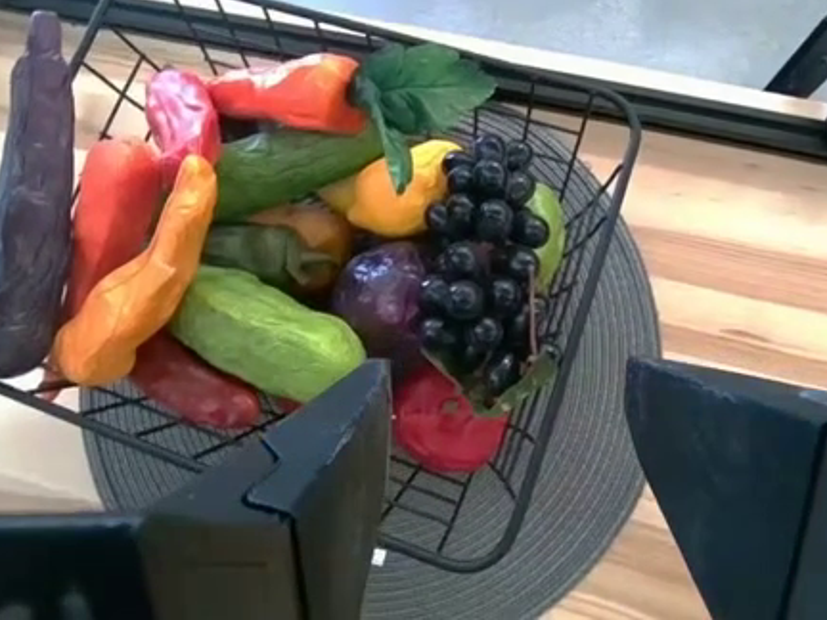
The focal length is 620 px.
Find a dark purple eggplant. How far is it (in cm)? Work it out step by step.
Position in the image: (27, 238)
Edges: (3, 376), (61, 32)
Apparent size = √((61 - 3)² + (376 - 32)²) = 349 px
True size ≈ 16.4 cm
Distance = focal length × true size / apparent size = 620 × 16.4 / 349 = 29.1 cm
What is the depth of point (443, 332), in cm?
28.4
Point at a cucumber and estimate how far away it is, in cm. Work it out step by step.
Position in the image: (278, 163)
Edges: (278, 130), (304, 196)
Apparent size = √((304 - 278)² + (196 - 130)²) = 71 px
True size ≈ 3.8 cm
Distance = focal length × true size / apparent size = 620 × 3.8 / 71 = 33.2 cm
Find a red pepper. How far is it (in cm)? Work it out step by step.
Position in the image: (291, 92)
Edges: (288, 62), (288, 125)
Apparent size = 125 - 62 = 63 px
True size ≈ 3.2 cm
Distance = focal length × true size / apparent size = 620 × 3.2 / 63 = 31.5 cm
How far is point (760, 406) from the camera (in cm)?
7.1
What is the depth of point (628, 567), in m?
0.362
